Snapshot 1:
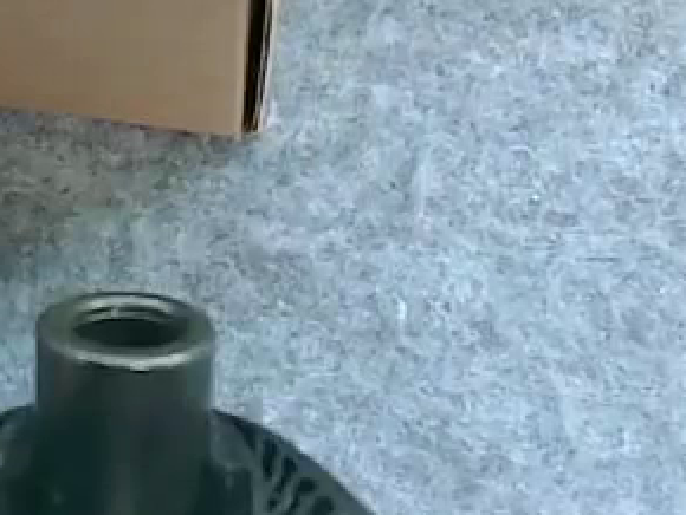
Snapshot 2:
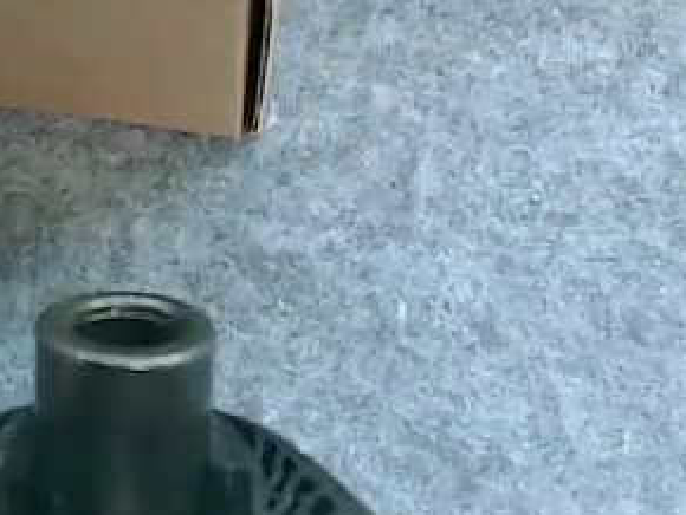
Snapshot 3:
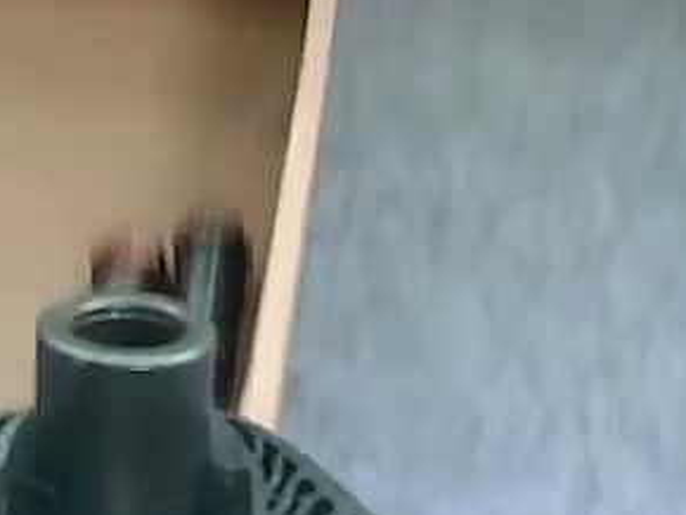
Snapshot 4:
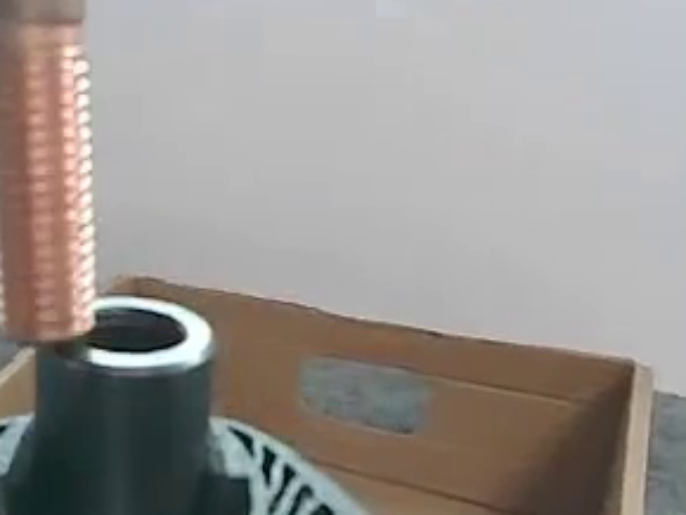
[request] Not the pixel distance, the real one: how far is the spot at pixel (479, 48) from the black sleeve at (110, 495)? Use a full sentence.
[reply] The straight-line distance between the spot at pixel (479, 48) and the black sleeve at (110, 495) is 34.7 centimeters.
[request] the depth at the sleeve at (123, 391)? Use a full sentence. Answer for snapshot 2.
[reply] The camera's distance to the sleeve at (123, 391) comes out to 10.5 centimeters.
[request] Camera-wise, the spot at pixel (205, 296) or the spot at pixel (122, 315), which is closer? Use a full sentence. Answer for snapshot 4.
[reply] Of the spot at pixel (205, 296) and the spot at pixel (122, 315), the shallower in depth is the spot at pixel (122, 315).
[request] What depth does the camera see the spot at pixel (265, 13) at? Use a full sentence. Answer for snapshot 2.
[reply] The spot at pixel (265, 13) is at a depth of 16.1 centimeters.
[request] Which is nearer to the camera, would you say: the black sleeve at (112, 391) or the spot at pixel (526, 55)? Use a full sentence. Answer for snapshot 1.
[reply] Of the black sleeve at (112, 391) and the spot at pixel (526, 55), the camera is closer to the black sleeve at (112, 391).
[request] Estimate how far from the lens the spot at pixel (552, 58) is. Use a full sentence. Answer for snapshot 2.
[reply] The z-distance from the camera to the spot at pixel (552, 58) is 22.0 centimeters.
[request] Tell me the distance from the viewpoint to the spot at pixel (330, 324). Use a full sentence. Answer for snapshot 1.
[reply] The spot at pixel (330, 324) lies at roughly 20.2 centimeters from the camera.
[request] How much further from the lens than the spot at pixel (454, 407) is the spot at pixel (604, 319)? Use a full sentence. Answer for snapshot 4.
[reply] Depth-wise, the spot at pixel (604, 319) exceeds the spot at pixel (454, 407) by 8.0 centimeters.
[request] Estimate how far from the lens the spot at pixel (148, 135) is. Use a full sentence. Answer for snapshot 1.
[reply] Judging by eye, the spot at pixel (148, 135) is 21.0 centimeters from the camera.
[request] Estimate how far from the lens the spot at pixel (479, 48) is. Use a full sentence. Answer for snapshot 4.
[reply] From the lens, the spot at pixel (479, 48) is about 42.8 centimeters away.
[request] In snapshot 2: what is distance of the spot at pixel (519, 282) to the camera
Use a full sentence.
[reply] The picture puts the spot at pixel (519, 282) at a depth of 20.6 centimeters.
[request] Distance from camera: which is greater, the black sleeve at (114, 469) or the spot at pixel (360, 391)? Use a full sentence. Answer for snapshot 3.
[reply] Depth comparison of the black sleeve at (114, 469) and the spot at pixel (360, 391): the farther is the spot at pixel (360, 391).
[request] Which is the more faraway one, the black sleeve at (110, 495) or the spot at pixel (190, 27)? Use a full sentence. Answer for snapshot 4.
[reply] Between the black sleeve at (110, 495) and the spot at pixel (190, 27), the greater distance from the camera belongs to the spot at pixel (190, 27).
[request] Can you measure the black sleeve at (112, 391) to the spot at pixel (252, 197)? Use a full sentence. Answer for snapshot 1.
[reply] The distance separating the black sleeve at (112, 391) and the spot at pixel (252, 197) is roughly 10.4 centimeters.
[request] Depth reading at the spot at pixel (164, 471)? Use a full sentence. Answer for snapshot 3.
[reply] The spot at pixel (164, 471) appears at a camera distance of 11.0 centimeters.
